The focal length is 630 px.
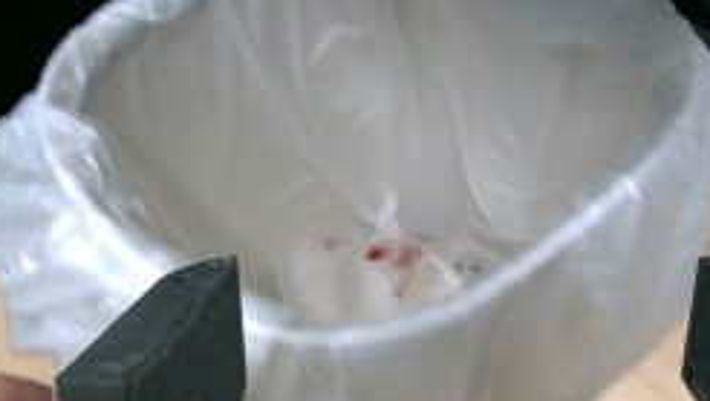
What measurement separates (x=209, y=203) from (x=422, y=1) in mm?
145

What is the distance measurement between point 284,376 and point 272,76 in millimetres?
203

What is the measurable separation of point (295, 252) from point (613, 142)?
0.637 ft

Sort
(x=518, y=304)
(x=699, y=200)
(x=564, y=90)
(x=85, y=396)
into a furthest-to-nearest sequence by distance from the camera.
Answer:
(x=564, y=90) > (x=699, y=200) > (x=518, y=304) > (x=85, y=396)

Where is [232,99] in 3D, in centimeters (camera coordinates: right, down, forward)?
(-5.7, -4.7, 30.9)

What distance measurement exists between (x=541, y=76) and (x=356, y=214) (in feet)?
0.473

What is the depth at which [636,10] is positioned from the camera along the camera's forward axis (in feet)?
0.784

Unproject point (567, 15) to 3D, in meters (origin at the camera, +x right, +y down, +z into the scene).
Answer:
(0.091, -0.079, 0.268)

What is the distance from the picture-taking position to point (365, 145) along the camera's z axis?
36.0 cm

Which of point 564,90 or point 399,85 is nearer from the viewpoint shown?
point 564,90

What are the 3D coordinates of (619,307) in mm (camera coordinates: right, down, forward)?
(76, 31, 173)

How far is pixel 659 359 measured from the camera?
39.1 cm

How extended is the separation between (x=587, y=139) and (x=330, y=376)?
186 millimetres

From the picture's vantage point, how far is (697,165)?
0.608 ft

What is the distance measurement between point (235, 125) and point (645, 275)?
0.684 feet

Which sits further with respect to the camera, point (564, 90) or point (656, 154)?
point (564, 90)

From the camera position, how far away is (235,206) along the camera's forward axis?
33.7cm

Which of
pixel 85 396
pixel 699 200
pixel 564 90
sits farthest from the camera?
pixel 564 90

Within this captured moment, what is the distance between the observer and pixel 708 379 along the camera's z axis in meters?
0.083

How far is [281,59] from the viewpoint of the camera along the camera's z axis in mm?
314

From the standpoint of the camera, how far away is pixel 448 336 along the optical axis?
0.477 feet

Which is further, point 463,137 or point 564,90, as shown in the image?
point 463,137

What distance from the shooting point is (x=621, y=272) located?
0.169m
